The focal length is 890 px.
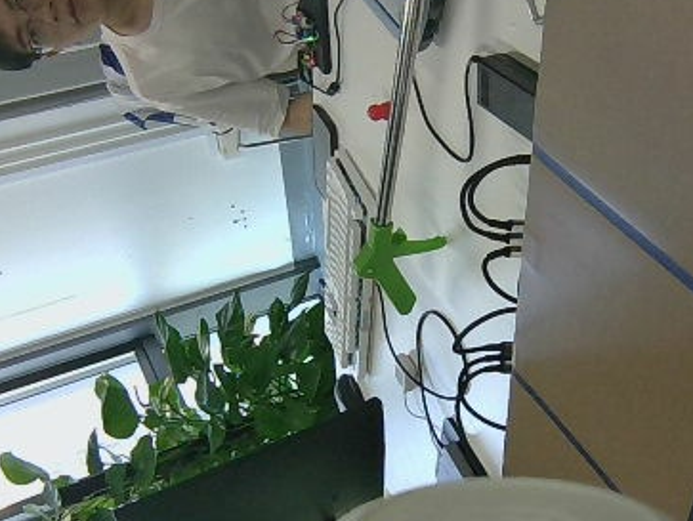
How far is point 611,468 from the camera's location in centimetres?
70.2

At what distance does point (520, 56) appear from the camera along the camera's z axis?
78.9 cm

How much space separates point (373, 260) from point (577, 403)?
1.180ft

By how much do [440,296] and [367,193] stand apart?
0.203m

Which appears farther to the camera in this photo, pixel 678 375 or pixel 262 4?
pixel 262 4

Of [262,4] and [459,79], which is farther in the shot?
[262,4]

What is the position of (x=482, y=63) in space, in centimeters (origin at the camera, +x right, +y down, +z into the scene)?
(12.3, -17.8, 80.9)

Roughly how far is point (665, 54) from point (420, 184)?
581mm

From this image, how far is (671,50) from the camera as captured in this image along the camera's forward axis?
1.647ft

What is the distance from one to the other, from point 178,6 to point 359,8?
0.513 meters

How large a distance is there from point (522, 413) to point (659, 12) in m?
0.438

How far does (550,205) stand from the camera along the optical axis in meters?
0.673

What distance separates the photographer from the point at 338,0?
1.143 meters

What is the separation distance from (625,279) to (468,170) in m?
0.364

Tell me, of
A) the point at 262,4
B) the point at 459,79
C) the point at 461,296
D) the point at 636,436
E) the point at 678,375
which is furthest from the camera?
the point at 262,4

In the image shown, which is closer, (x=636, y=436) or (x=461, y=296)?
(x=636, y=436)

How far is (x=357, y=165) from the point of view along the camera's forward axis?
49.52 inches

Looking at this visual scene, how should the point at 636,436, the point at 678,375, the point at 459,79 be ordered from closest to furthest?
the point at 678,375 → the point at 636,436 → the point at 459,79

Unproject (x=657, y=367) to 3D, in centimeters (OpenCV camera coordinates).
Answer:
(21.7, 7.4, 60.1)

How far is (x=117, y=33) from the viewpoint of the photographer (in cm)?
152.0

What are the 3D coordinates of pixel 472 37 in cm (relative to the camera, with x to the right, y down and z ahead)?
(12.1, -21.4, 85.7)

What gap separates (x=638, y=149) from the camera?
555 mm

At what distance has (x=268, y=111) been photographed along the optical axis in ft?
5.481
